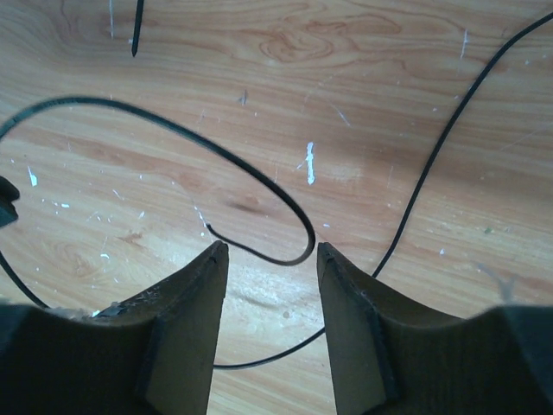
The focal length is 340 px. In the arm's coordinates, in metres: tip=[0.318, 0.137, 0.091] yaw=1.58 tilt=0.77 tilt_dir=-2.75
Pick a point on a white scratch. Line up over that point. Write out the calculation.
White scratch: at (31, 176)
Spot straight below the gripper: (304, 217)
Error right in the image ≈ -0.252 m
Error up in the image ≈ 0.020 m
Image right, in the arm's axes = (cos(yaw), sin(yaw)) = (cos(1.58), sin(1.58)) = (-0.009, 1.000)
Image up, in the arm's axes = (-sin(yaw), cos(yaw)) = (-1.000, -0.009)
Move = error right · image right + error up · image up = -0.252 · (-0.009, 1.000) + 0.020 · (-1.000, -0.009) = (-0.018, -0.252) m
New position = tip + move = (0.318, 0.137) + (-0.018, -0.252) = (0.300, -0.115) m
Length of the move = √((-0.018)² + (-0.252)²) = 0.253 m
Already lined up (within 0.02 m)? 0.253 ≥ 0.02, so no
